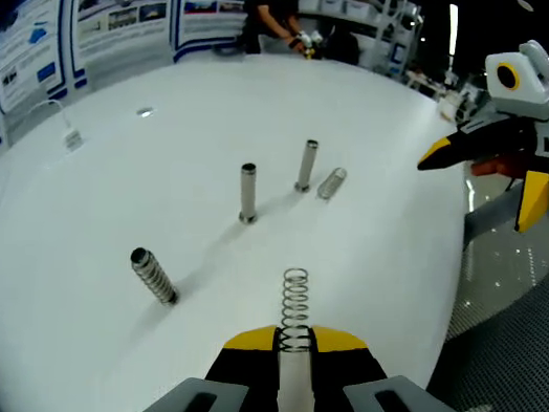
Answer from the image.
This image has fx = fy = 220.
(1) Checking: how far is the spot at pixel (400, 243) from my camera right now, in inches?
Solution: about 8.0 in
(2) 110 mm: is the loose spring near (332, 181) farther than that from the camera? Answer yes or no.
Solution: yes
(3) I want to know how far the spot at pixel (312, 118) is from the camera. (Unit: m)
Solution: about 0.399 m
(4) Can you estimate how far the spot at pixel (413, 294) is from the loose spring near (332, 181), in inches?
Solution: about 5.8 in
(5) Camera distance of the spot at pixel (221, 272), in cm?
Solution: about 16.6 cm
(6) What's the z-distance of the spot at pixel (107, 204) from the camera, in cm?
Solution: about 20.1 cm
